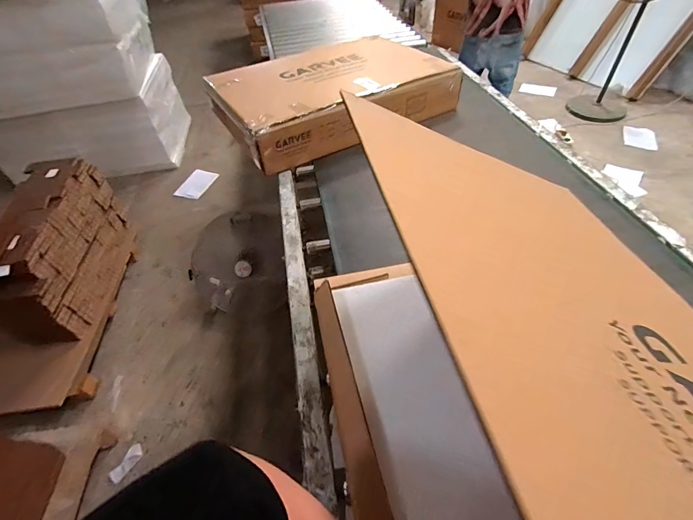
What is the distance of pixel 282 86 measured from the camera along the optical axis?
1359mm

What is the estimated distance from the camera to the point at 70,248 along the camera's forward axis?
1.514 meters

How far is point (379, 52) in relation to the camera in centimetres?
150.8

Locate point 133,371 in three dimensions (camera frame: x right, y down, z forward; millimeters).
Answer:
(-987, 514, 1608)

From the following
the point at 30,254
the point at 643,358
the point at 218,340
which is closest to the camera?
the point at 643,358

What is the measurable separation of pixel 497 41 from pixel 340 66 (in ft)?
4.718

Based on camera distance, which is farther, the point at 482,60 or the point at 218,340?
the point at 482,60

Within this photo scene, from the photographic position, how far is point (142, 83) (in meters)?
2.352

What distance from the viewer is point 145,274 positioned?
201.2 cm

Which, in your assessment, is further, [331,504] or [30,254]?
[30,254]

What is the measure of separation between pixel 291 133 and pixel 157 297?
1.281 metres

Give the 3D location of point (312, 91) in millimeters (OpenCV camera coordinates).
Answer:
(-134, -648, 1342)

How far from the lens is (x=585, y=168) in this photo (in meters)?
1.194

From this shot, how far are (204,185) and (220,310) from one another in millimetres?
1091

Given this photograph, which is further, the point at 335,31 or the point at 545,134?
the point at 335,31

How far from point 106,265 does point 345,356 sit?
1.734m

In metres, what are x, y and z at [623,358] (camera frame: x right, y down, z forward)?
(0.294, 0.104, 0.376)

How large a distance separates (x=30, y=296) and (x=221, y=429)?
2.884 ft

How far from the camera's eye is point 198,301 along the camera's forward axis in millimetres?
1889

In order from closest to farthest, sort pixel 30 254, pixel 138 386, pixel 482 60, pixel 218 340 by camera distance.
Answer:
pixel 30 254 < pixel 138 386 < pixel 218 340 < pixel 482 60

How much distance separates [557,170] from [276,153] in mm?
914

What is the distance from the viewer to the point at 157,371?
1.620m

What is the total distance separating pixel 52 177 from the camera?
1.588m
